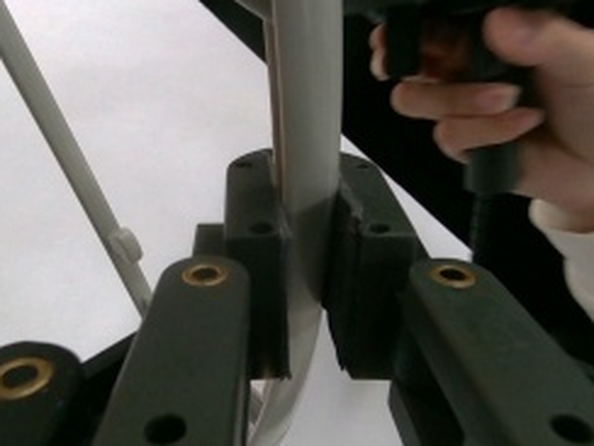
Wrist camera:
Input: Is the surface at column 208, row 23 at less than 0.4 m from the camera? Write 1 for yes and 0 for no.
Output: 0
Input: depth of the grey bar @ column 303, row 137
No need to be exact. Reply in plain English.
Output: Somewhere near 0.09 m.
